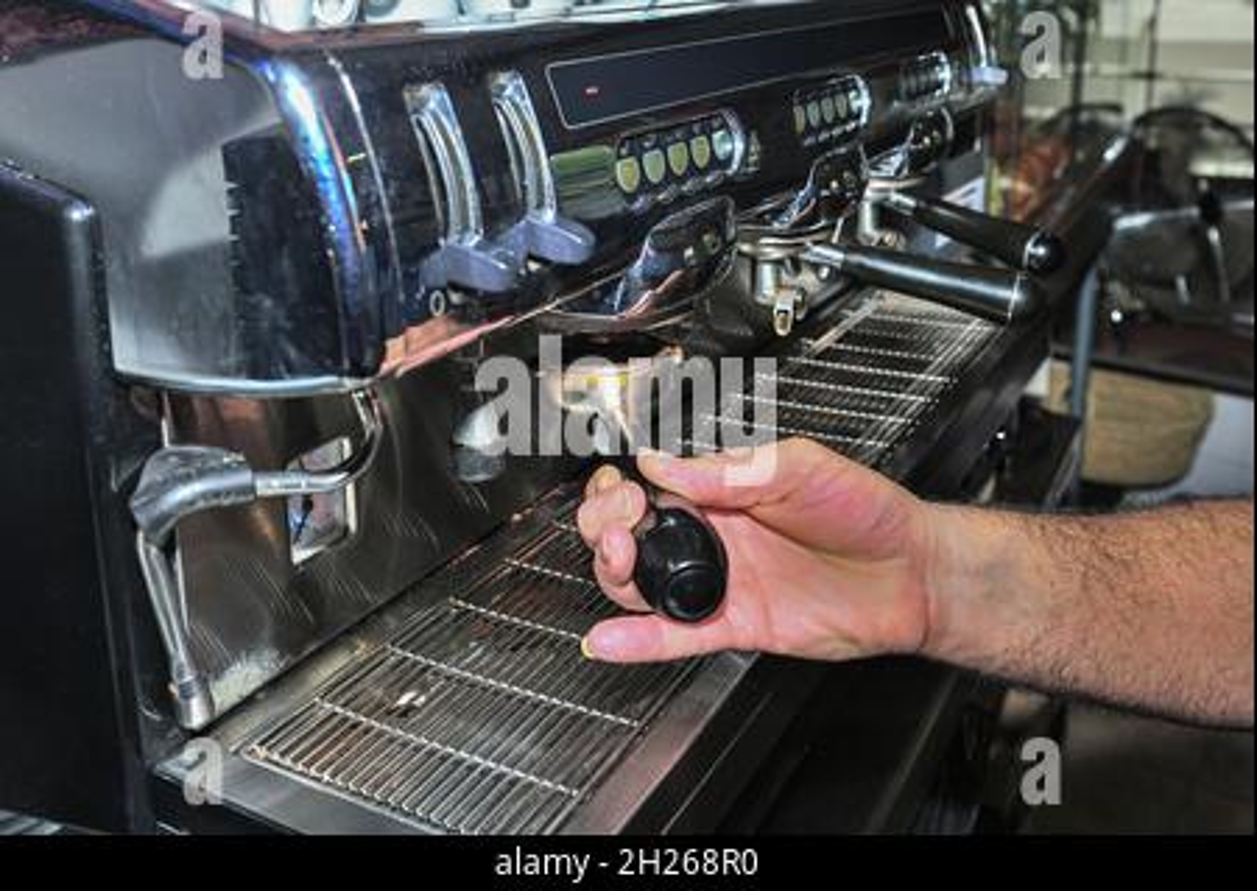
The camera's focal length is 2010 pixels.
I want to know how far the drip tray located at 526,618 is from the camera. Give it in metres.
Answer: about 1.43 m
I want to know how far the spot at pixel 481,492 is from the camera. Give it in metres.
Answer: about 1.52 m
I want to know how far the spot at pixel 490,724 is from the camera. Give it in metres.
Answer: about 1.31 m
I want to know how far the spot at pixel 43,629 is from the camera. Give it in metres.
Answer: about 1.26 m
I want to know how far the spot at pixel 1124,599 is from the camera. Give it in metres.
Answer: about 1.35 m
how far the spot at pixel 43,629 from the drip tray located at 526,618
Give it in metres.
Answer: about 0.34 m
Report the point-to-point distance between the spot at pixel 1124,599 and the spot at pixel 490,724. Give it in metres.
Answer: about 0.43 m
